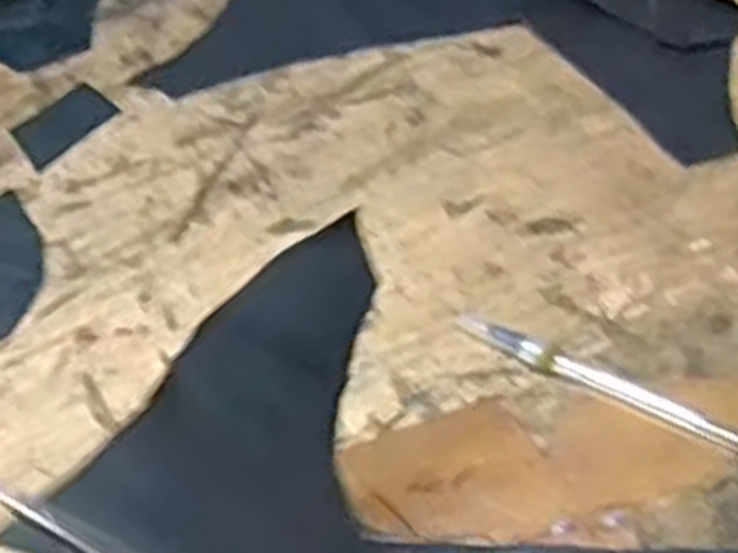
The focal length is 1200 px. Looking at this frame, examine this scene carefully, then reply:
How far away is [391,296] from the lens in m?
0.529

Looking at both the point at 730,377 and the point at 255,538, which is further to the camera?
the point at 730,377

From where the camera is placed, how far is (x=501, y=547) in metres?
0.443

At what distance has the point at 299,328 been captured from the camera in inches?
14.36

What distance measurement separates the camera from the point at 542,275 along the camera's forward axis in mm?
525

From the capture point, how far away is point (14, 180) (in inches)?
23.79

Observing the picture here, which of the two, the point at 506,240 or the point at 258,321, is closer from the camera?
the point at 258,321

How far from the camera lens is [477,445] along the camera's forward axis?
0.476 m

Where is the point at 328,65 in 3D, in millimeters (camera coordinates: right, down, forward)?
(-21, -111, 629)

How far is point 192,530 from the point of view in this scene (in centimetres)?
29.9

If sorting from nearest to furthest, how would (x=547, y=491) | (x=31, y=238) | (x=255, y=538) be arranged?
(x=255, y=538) → (x=547, y=491) → (x=31, y=238)

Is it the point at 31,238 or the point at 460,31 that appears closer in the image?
the point at 31,238

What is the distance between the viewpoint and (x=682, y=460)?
0.461 m

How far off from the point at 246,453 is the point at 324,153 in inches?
10.63

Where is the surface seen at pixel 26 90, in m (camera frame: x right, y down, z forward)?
(-0.181, -0.098, 0.643)

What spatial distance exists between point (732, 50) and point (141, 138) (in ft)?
0.992

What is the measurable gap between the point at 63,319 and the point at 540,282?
212mm

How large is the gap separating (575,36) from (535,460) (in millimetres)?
242

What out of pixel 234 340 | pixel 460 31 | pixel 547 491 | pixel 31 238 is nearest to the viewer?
pixel 234 340

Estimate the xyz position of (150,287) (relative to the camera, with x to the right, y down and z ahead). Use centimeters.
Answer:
(-9.9, 0.5, 55.1)

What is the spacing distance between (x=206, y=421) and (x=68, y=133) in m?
0.327

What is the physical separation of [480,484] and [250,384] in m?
0.146

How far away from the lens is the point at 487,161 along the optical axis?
1.871ft
